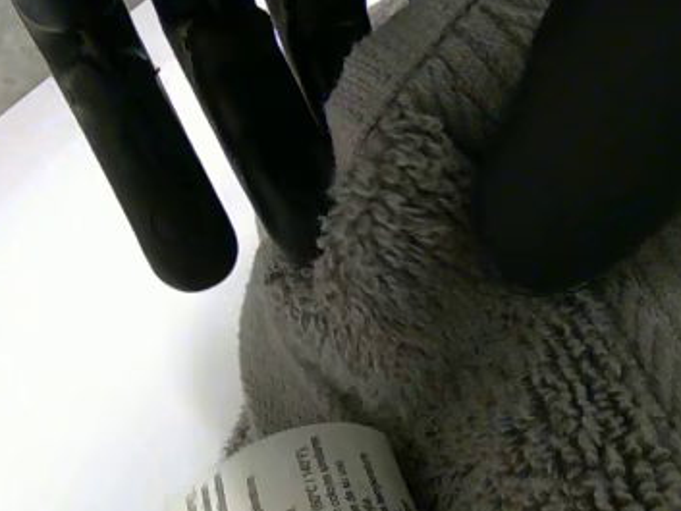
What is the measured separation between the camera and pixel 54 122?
1.708 ft

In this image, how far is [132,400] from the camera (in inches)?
11.46

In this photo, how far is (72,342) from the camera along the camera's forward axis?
13.09 inches

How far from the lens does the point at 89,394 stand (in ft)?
0.999

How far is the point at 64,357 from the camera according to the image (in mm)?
327

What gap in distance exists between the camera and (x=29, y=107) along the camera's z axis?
22.38 inches

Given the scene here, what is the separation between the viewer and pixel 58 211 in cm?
42.5
